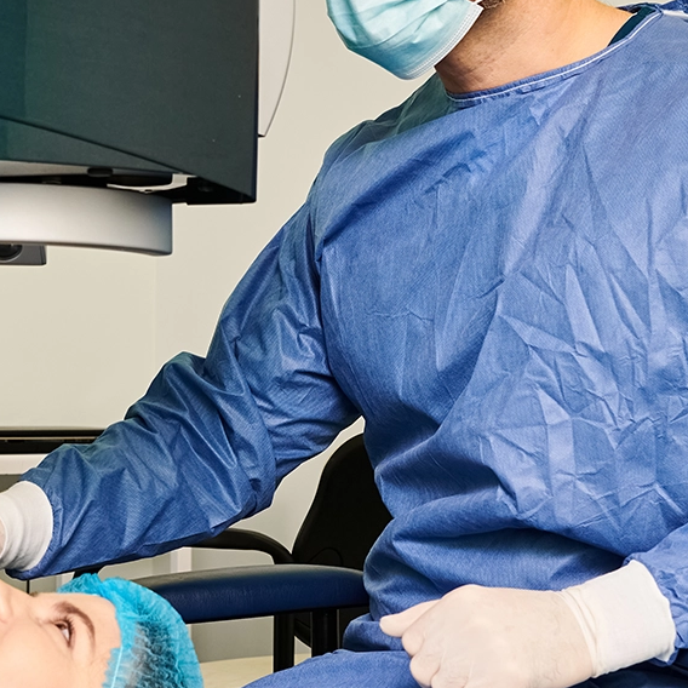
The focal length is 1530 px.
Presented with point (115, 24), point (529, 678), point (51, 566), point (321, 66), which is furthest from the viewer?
point (321, 66)

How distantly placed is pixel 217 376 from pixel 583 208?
404mm

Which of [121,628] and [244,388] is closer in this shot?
[121,628]

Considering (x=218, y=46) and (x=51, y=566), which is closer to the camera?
(x=218, y=46)

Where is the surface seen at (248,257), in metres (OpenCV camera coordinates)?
(-0.17, -0.16, 2.77)

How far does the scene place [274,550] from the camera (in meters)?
1.97

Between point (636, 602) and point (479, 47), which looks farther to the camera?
point (479, 47)

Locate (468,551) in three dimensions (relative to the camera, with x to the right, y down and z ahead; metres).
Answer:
(0.10, 0.17, 1.24)

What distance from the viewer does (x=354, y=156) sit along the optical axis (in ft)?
4.72

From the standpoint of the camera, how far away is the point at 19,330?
282 cm

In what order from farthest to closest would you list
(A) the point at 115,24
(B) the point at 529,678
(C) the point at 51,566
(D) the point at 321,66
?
(D) the point at 321,66 > (C) the point at 51,566 > (B) the point at 529,678 > (A) the point at 115,24

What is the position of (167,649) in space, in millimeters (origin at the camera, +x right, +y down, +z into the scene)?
(-130, 225, 1130)

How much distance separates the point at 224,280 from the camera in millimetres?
2823

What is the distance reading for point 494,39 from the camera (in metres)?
1.36

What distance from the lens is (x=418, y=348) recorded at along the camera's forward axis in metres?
1.30

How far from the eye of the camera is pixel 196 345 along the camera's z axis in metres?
2.88

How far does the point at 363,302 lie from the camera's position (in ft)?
4.45

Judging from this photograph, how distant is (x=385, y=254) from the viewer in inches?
53.3

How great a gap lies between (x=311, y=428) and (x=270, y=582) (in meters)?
0.17

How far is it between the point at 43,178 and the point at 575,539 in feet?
1.66

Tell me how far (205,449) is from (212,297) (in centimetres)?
146

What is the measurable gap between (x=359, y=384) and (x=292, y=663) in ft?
1.01

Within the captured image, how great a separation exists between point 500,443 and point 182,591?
12.5 inches
